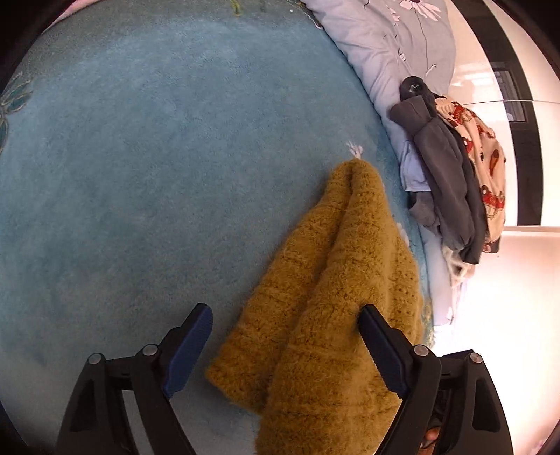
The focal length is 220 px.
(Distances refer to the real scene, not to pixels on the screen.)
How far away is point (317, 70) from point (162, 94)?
18.6 centimetres

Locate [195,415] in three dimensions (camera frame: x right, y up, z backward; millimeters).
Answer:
(-63, -122, -108)

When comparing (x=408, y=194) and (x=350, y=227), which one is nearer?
(x=350, y=227)

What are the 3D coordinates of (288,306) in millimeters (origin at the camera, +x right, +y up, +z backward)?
(3, -36, -125)

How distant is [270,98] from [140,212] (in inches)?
5.32

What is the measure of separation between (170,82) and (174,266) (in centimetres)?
12.2

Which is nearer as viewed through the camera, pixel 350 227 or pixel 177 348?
pixel 177 348

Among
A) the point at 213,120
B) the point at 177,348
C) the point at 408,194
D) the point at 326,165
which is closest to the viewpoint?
the point at 177,348

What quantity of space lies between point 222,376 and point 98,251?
0.312 feet

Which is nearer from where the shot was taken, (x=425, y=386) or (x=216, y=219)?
(x=425, y=386)

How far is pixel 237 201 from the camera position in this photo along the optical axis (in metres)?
0.135

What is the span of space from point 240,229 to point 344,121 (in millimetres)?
185

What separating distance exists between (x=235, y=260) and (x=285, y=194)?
6.4cm

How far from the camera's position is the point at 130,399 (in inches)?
3.12

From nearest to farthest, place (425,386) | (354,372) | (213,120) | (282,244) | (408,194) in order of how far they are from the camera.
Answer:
1. (425,386)
2. (354,372)
3. (213,120)
4. (282,244)
5. (408,194)

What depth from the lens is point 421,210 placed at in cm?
29.6

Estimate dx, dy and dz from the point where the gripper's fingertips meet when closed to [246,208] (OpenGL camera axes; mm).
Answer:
(-24, 60, -10)

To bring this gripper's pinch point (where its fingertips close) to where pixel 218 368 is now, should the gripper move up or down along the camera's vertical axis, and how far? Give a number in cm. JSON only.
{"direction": "down", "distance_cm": 3.5}

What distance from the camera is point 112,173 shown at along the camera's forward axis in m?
0.084

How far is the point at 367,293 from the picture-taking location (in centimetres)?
11.4

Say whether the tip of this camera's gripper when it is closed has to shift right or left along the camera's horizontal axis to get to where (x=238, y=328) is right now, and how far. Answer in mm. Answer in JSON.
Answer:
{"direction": "left", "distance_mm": 27}

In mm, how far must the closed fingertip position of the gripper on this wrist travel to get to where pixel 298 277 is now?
18

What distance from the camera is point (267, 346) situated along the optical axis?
0.362 ft

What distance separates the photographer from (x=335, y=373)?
8.9cm

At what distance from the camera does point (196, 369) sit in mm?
114

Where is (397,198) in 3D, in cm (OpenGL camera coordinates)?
(17.8, 7.4, -29.9)

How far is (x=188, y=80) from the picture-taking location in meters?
0.105
